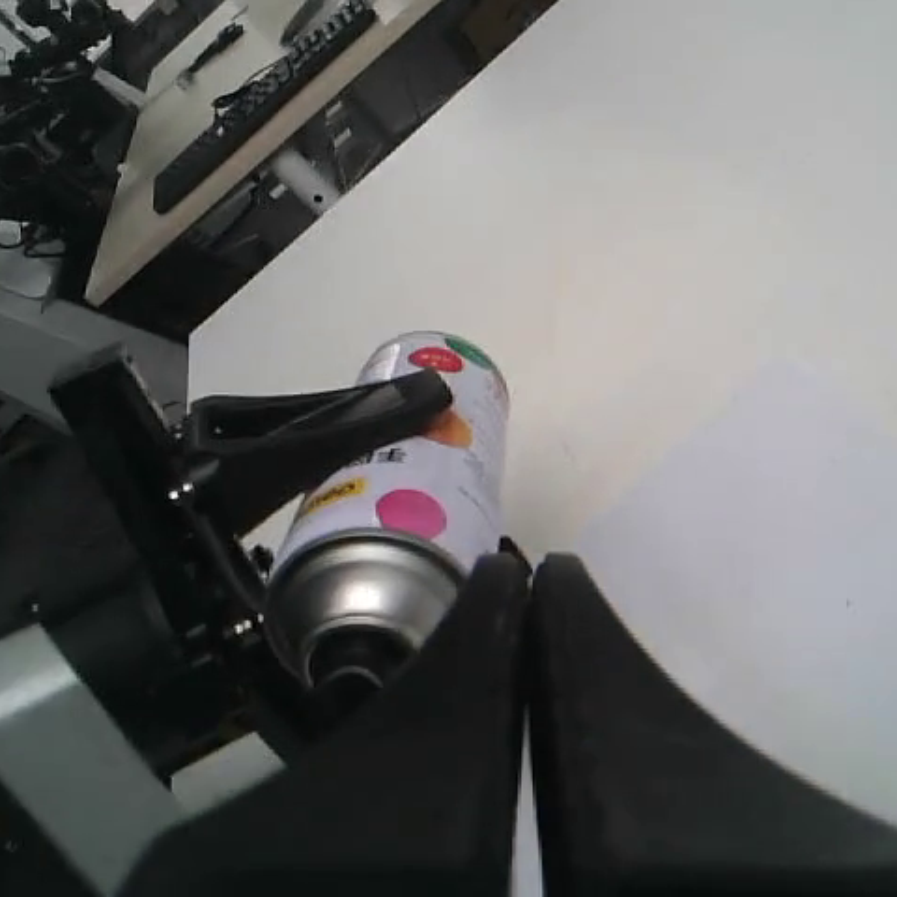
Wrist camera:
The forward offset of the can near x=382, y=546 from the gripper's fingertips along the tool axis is 4.3in.
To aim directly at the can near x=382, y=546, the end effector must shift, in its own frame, down.
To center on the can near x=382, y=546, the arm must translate left.
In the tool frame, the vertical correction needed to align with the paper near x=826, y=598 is 4.1in down.
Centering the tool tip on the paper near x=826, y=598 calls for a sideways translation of 4.3in to the right.
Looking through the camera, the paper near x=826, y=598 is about 12.9in away.
